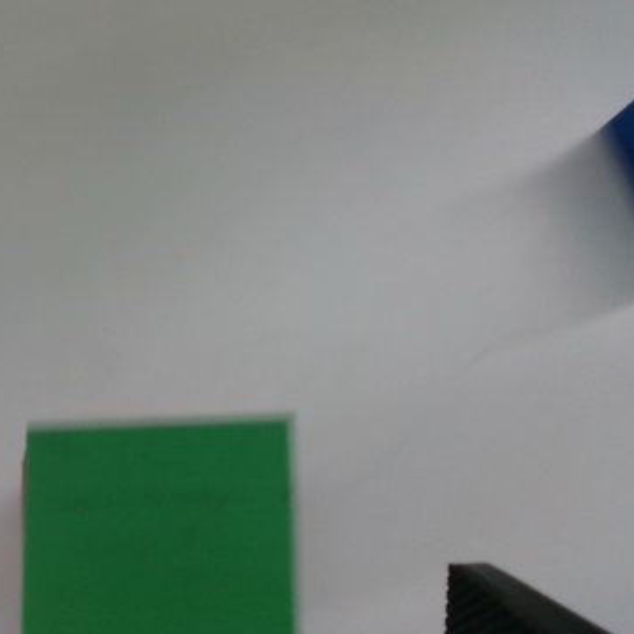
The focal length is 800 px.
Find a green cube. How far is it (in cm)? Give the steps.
Pixel: (159, 545)
Edge pixels: (25, 525), (291, 525)
Size in pixels = 291 − 25 = 266 px
Real size ≈ 4.6 cm
Depth = focal length × real size / size in pixels = 800 × 4.6 / 266 = 13.8 cm
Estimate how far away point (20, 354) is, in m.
0.220
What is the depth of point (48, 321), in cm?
22.2
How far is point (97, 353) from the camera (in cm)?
22.0
